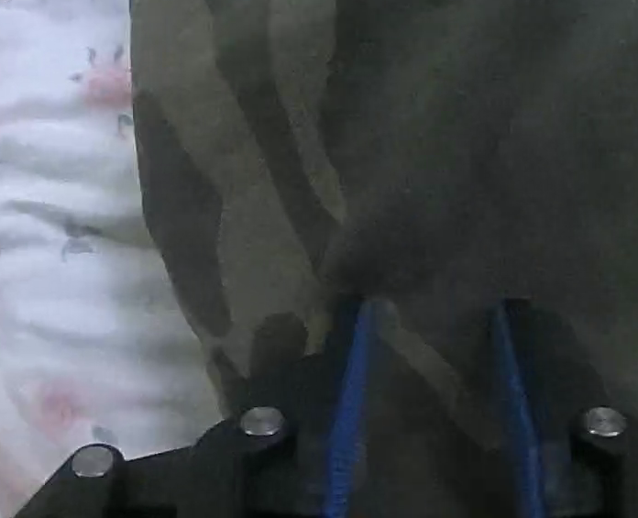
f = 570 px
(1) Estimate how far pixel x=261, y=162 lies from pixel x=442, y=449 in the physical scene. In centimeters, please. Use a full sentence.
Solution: The segment joining pixel x=442, y=449 and pixel x=261, y=162 has a length of 7.8 centimeters.
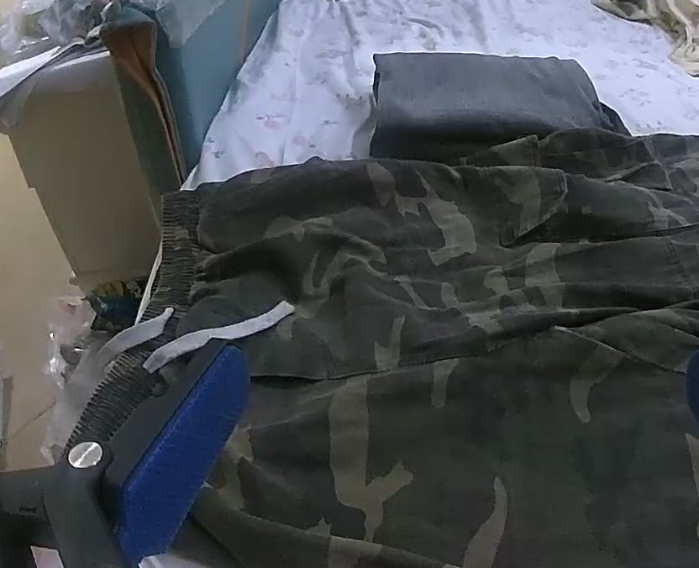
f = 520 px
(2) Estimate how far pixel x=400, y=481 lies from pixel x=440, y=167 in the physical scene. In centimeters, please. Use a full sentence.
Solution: The segment joining pixel x=440, y=167 and pixel x=400, y=481 has a length of 33.6 centimeters.
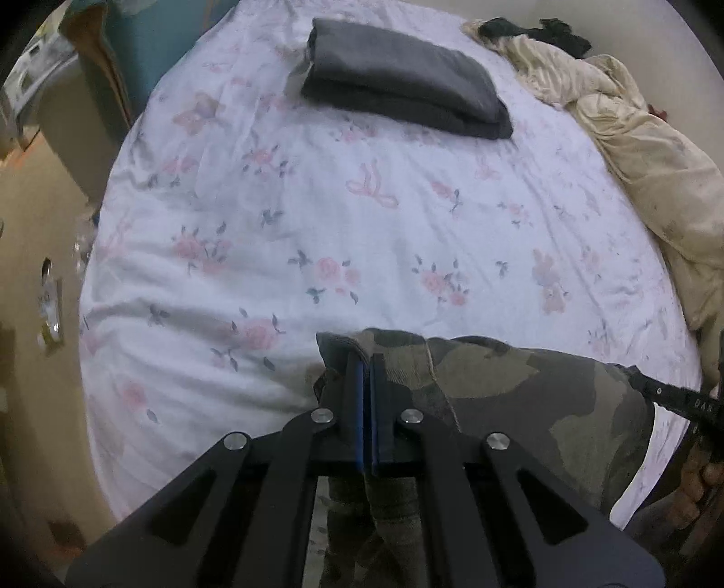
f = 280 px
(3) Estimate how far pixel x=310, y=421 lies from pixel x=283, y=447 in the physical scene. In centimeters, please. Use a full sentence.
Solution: The segment joining pixel x=283, y=447 and pixel x=310, y=421 has a length of 1.3 centimeters.
